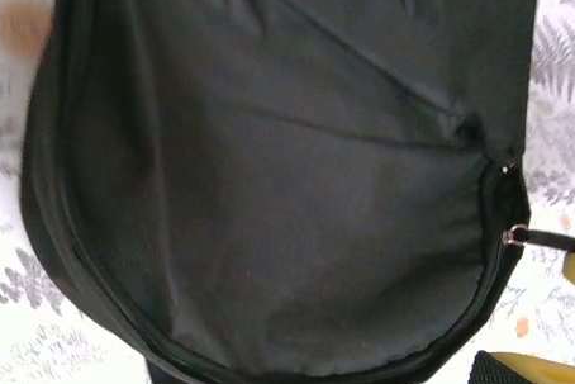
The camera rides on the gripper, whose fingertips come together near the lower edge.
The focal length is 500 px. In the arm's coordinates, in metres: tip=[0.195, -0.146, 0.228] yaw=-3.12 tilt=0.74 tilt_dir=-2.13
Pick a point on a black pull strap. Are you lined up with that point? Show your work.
Black pull strap: at (555, 240)
Going straight down, the gripper lands at: (56, 310)
Offset right in the image ≈ 0.283 m
Offset up in the image ≈ 0.036 m
Image right, in the arm's axes = (cos(yaw), sin(yaw)) = (cos(-3.12), sin(-3.12)) = (-1.000, -0.022)
Image up, in the arm's axes = (-sin(yaw), cos(yaw)) = (0.022, -1.000)
Move = offset right × image right + offset up × image up = 0.283 × (-1.000, -0.022) + 0.036 × (0.022, -1.000) = (-0.282, -0.042) m
New position = tip + move = (0.195, -0.146) + (-0.282, -0.042) = (-0.087, -0.188) m
Length of the move = √((-0.282)² + (-0.042)²) = 0.285 m
Lined up (within 0.02 m)? 0.285 ≥ 0.02, so no
